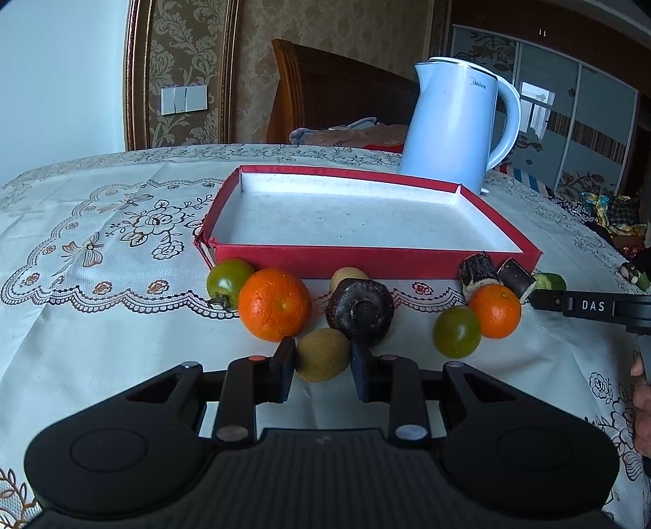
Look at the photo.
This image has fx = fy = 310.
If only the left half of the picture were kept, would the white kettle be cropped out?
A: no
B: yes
B: yes
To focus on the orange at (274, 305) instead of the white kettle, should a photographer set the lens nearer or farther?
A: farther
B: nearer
B: nearer
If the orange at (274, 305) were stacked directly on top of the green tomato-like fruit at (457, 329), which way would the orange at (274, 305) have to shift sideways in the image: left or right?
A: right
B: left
A: right
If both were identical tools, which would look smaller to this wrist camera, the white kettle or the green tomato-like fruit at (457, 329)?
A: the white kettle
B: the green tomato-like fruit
A: the white kettle
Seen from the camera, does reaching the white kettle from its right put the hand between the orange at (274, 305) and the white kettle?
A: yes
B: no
B: no
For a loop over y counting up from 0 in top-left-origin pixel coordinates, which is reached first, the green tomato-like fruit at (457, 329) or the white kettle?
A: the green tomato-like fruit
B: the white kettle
B: the white kettle
